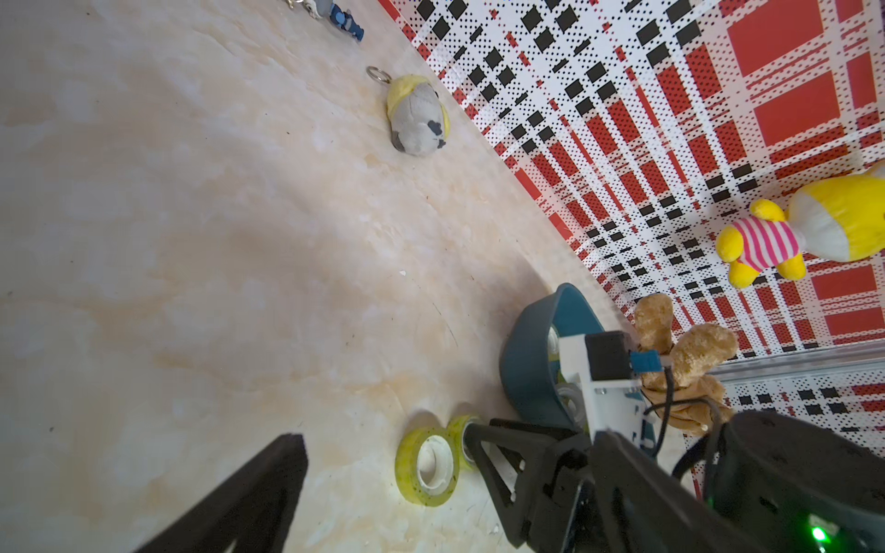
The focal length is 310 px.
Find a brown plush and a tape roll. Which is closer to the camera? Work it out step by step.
Brown plush: pixel (708, 344), depth ≈ 50.0 cm
Tape roll: pixel (419, 485), depth ≈ 21.1 cm
Comparison: 21.1 < 50.0
Closer: tape roll
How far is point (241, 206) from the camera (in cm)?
20.6
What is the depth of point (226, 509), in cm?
6.5
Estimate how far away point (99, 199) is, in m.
0.159
